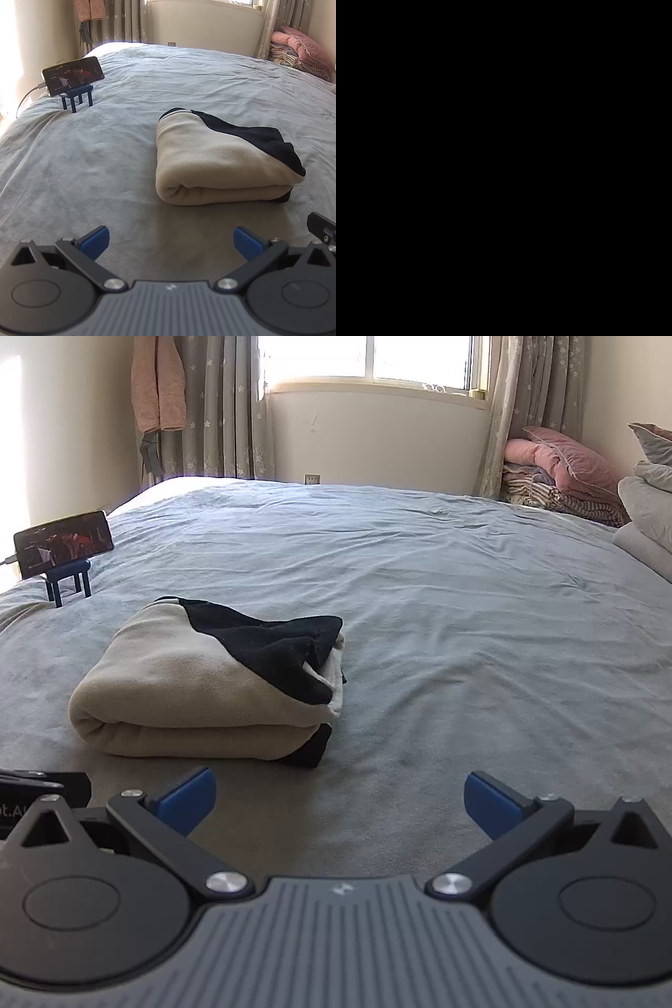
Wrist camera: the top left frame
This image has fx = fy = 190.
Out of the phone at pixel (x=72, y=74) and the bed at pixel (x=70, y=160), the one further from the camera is the phone.
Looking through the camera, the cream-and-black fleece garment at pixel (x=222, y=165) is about 205 mm away.
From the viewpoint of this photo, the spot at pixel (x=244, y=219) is 223 mm away.
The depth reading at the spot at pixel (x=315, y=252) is 70 mm.
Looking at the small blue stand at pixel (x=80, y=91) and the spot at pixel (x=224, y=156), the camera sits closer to the spot at pixel (x=224, y=156).
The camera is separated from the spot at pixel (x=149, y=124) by 362 mm.
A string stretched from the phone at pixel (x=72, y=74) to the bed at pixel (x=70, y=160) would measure 255 mm.
